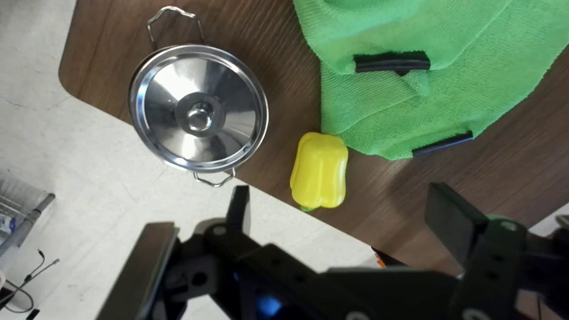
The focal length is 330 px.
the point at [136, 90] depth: 0.22 m.
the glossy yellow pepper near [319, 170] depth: 0.25 m.
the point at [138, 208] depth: 1.23 m.
